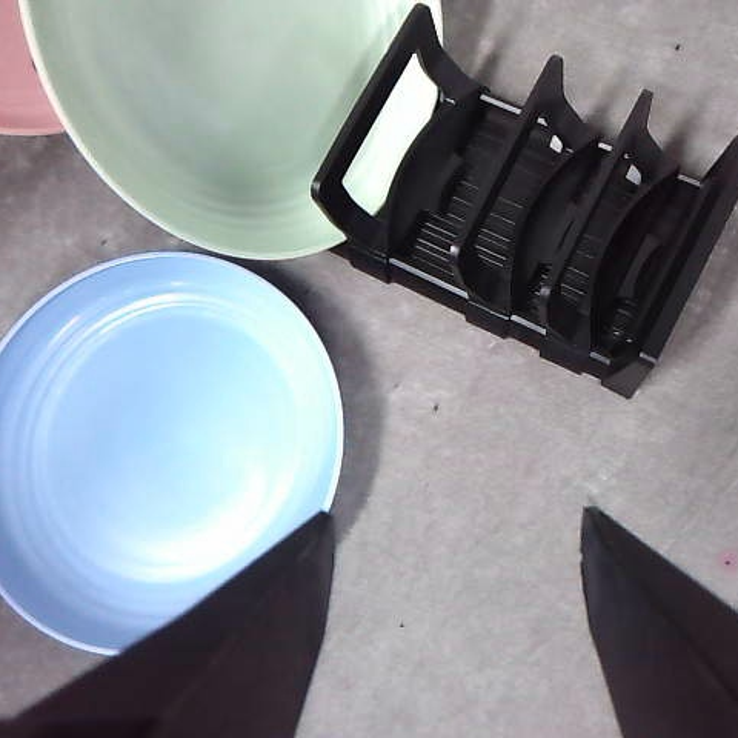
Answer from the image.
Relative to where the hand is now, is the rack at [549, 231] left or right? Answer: Right.
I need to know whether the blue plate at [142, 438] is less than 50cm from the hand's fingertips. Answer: Yep.
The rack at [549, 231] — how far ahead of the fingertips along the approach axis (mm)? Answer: Roughly 247mm.
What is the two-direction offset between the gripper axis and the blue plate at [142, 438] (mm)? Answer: Left: 164mm, then down: 96mm.
